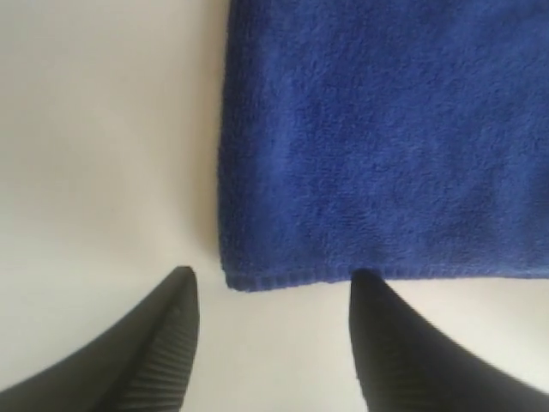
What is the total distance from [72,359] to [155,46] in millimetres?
89

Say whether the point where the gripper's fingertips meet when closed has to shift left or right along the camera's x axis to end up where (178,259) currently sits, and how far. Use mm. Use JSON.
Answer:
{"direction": "left", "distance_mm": 31}

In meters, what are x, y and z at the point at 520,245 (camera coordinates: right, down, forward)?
(0.102, 0.024, 0.177)

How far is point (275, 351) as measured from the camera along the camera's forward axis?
16.1cm

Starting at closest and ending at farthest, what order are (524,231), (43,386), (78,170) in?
(43,386) < (78,170) < (524,231)

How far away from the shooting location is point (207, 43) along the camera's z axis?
130mm

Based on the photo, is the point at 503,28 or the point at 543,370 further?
the point at 543,370

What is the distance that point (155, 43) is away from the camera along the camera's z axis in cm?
12.6

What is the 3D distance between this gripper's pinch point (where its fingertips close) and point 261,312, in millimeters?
38

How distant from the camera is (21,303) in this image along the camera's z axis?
0.13 meters

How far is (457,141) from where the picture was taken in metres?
0.16

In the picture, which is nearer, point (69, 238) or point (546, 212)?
point (69, 238)

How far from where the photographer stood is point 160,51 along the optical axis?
127 mm

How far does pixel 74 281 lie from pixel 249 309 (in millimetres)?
59

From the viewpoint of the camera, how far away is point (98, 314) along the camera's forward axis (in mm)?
140

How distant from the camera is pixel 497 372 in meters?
0.07

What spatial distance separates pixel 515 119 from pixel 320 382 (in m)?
0.13

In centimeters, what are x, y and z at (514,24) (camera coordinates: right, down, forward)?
(8.7, -5.9, 15.5)

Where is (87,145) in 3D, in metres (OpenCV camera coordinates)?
(-0.056, -0.013, 0.128)

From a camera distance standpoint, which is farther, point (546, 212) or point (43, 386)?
point (546, 212)

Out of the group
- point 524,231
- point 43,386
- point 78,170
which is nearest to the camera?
point 43,386

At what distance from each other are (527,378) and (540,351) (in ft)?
0.05

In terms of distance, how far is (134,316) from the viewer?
8.7 cm

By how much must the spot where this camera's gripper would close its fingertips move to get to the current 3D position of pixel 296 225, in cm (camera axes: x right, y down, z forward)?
(0.9, -1.9, 2.9)

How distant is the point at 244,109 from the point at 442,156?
0.254ft

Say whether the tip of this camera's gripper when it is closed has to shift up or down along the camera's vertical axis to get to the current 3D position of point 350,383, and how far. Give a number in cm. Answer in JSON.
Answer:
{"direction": "down", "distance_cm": 4.7}

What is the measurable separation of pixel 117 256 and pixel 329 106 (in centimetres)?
8.6
